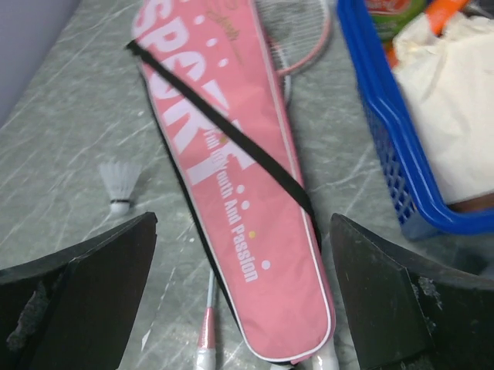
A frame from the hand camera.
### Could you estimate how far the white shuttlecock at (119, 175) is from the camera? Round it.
20 inches

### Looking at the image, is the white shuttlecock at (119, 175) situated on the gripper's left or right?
Left

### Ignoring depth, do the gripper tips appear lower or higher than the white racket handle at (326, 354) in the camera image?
Higher

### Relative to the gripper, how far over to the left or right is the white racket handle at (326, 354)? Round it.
3 inches to the right

